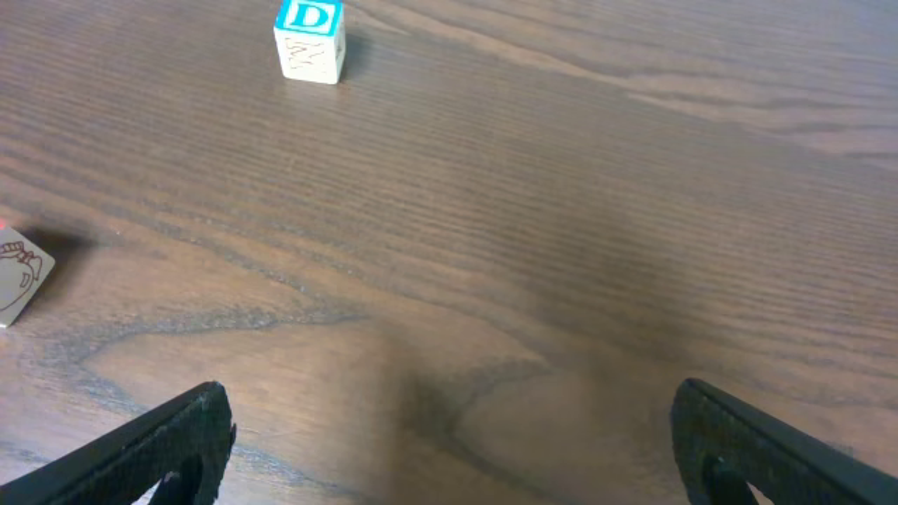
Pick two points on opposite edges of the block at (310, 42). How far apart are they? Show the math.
Real span: about 3.3 cm
Endpoints: (277, 42), (344, 42)
Span in the image = 344 - 277 = 67 px
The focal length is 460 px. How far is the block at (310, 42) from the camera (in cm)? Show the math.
Distance from the camera = focal length * real span / span in the image = 460 * 3.3 / 67 = 22.7 cm
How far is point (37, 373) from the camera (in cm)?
16.3
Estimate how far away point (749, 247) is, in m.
0.235
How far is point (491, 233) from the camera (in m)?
0.218
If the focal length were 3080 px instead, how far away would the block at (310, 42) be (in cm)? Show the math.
Distance from the camera = focal length * real span / span in the image = 3080 * 3.3 / 67 = 151.7 cm
